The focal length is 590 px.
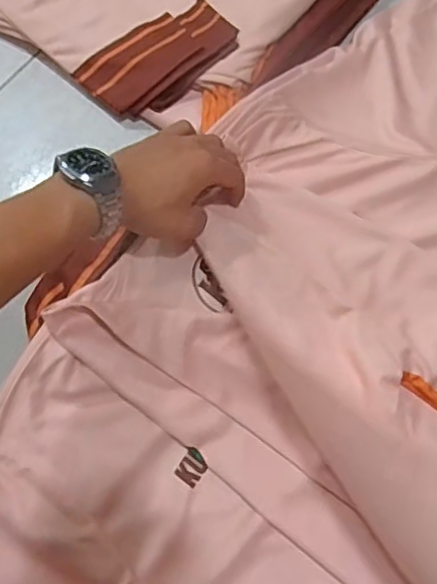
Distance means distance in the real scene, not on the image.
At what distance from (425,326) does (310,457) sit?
15.0cm

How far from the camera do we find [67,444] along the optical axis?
1.676 ft

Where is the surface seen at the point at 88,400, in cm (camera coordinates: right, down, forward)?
(-11.3, 9.2, 51.8)

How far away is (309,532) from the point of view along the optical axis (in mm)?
483

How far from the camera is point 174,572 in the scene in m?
0.481

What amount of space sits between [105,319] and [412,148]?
34.2 centimetres

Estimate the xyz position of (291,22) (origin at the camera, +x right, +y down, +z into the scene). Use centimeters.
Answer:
(7.8, -28.7, 61.0)

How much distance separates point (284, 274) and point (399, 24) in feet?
1.082

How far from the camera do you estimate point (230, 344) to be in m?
0.495

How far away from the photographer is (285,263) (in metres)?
0.533

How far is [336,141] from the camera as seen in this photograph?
0.587 meters

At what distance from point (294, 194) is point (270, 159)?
4.4 centimetres

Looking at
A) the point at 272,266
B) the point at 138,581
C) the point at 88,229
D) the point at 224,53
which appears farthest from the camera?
the point at 224,53

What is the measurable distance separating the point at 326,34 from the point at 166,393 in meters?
0.407

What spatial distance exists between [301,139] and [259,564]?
38.4 centimetres

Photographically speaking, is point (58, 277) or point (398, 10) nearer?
point (58, 277)

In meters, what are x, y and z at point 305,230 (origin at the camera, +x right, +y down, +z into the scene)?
(0.082, -0.059, 0.558)

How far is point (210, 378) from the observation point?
1.642ft

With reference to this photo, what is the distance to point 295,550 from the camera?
0.481 metres

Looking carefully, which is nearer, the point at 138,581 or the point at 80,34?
the point at 138,581

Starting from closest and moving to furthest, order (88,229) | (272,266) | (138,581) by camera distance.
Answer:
(88,229) → (138,581) → (272,266)

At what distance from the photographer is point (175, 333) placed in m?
0.494

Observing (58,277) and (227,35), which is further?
(227,35)
